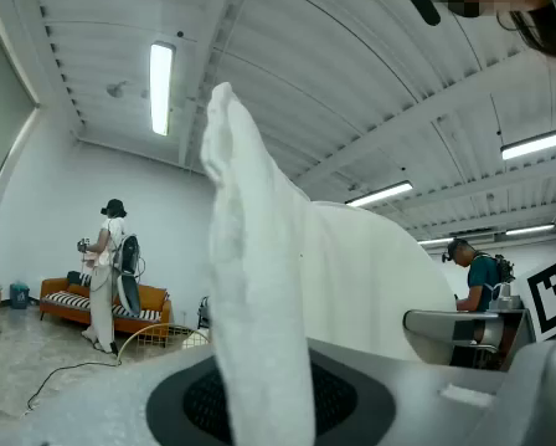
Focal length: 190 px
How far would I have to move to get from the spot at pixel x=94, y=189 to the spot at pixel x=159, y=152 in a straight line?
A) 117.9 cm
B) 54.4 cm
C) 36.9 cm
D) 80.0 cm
A
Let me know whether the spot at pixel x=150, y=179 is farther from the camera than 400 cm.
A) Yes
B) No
B
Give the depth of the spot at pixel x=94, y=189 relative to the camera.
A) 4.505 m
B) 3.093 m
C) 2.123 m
C
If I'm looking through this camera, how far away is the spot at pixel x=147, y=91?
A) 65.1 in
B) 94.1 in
A
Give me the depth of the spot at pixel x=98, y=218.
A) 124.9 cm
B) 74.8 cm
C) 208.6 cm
C
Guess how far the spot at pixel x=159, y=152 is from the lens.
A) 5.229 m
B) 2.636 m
B
